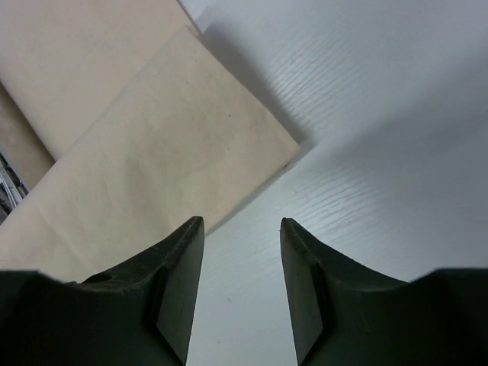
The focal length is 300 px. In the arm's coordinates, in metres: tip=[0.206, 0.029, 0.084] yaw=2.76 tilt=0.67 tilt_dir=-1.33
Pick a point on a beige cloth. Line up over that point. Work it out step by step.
Beige cloth: pixel (72, 53)
Spot straight below the gripper: (285, 174)
Gap right in the picture ≈ -0.203 m
Gap up in the picture ≈ 0.086 m
Picture right, in the arm's axes = (cos(yaw), sin(yaw)) = (cos(2.76), sin(2.76)) = (-0.928, 0.372)
Picture up, in the arm's axes = (-sin(yaw), cos(yaw)) = (-0.372, -0.928)
Move = gap right × picture right + gap up × picture up = -0.203 × (-0.928, 0.372) + 0.086 × (-0.372, -0.928) = (0.156, -0.155) m
Target = tip + move = (0.206, 0.029) + (0.156, -0.155) = (0.362, -0.126) m
Length of the move = √(0.156² + (-0.155)²) = 0.220 m
Lined up to begin with (within 0.02 m)? 0.220 ≥ 0.02, so no
